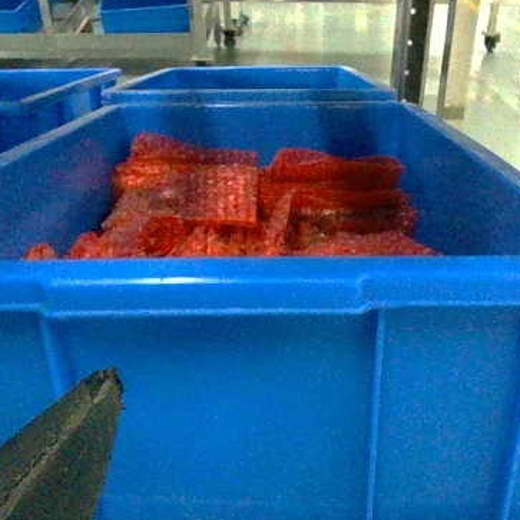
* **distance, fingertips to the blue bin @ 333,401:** 15 cm
